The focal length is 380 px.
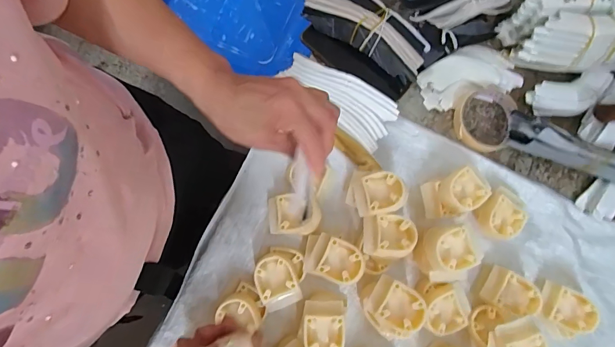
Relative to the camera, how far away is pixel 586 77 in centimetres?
52.0

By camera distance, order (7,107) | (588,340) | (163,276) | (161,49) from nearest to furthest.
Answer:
(7,107), (161,49), (163,276), (588,340)

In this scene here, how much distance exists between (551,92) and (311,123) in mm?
396

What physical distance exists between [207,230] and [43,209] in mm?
311

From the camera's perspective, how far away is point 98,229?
263 mm

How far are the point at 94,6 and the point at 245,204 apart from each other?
0.930ft

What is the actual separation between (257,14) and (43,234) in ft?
2.360

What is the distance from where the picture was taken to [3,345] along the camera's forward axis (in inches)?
8.36

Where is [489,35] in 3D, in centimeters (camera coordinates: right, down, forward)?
(26.5, -20.0, 54.1)

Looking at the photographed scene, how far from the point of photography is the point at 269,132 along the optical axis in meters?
0.315

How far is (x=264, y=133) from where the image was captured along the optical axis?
1.032ft

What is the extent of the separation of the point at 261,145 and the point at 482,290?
13.45 inches

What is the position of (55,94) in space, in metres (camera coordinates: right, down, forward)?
(-0.125, -0.040, 0.193)

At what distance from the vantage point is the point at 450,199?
0.462 meters

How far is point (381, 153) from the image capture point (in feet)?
1.648

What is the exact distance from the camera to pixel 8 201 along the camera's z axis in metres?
0.181

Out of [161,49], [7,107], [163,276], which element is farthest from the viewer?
[163,276]

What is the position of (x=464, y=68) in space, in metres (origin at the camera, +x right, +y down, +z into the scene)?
(0.222, -0.148, 0.531)

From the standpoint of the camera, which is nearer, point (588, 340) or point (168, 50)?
point (168, 50)

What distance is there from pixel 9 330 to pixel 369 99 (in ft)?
1.384

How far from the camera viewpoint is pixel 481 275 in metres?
0.496

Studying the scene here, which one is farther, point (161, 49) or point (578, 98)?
point (578, 98)

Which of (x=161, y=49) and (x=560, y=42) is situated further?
(x=560, y=42)
